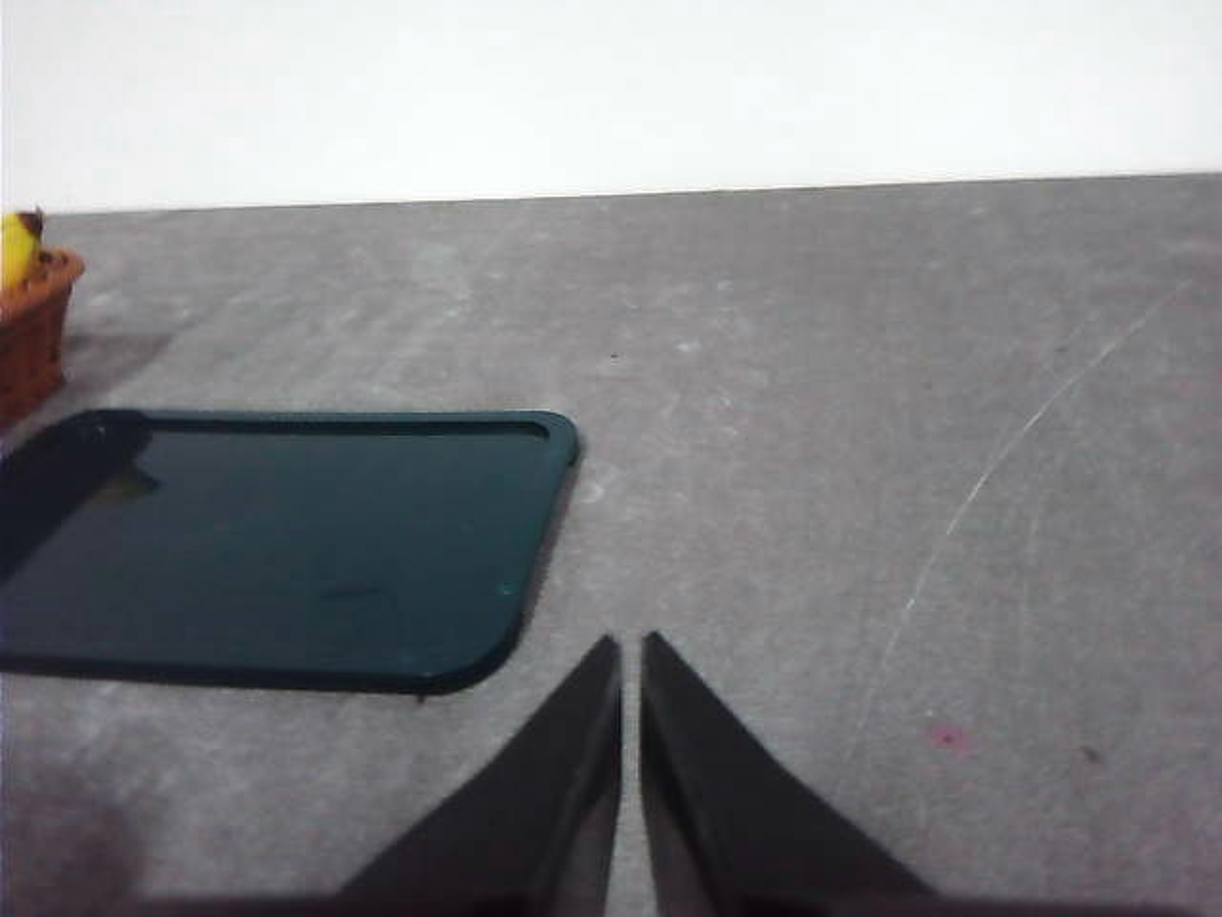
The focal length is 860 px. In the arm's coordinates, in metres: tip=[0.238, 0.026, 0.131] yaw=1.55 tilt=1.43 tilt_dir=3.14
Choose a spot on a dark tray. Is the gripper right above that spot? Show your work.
Dark tray: pixel (289, 543)
Where the gripper would land: below the picture
Gap right in the picture ≈ -0.147 m
Gap up in the picture ≈ 0.188 m
Picture right, in the arm's axes = (cos(yaw), sin(yaw)) = (cos(1.55), sin(1.55)) = (0.021, 1.000)
Picture up, in the arm's axes = (-sin(yaw), cos(yaw)) = (-1.000, 0.021)
Move = gap right · picture right + gap up · picture up = -0.147 · (0.021, 1.000) + 0.188 · (-1.000, 0.021) = (-0.191, -0.143) m
Goal = tip + move = (0.238, 0.026) + (-0.191, -0.143) = (0.047, -0.117) m
Length of the move = √((-0.191)² + (-0.143)²) = 0.239 m
Lined up (within 0.02 m)? 0.239 ≥ 0.02, so no
